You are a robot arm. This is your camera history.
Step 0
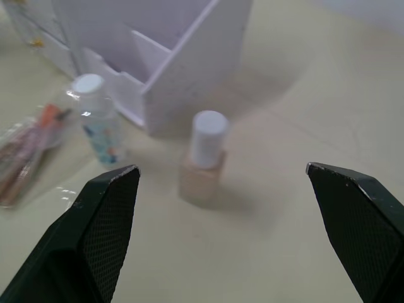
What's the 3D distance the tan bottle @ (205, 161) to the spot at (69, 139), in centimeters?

17.5 centimeters

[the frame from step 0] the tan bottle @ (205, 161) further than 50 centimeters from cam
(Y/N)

N

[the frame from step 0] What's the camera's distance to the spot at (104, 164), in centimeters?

25.7 centimeters

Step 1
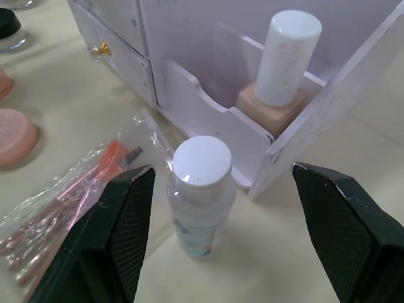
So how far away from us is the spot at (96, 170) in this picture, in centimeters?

20.0 centimeters

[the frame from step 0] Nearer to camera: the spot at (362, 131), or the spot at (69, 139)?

The spot at (69, 139)

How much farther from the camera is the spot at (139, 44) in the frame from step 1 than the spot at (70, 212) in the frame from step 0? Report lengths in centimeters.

11.5 centimeters

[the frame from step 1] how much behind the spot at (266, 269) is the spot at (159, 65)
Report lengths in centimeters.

2.6 centimeters

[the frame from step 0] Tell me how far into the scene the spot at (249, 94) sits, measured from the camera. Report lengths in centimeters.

35.8 centimeters

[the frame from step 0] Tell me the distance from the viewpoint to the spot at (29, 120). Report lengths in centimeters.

28.6 centimeters

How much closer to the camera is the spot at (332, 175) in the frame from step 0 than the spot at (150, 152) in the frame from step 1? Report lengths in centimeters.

12.8 centimeters

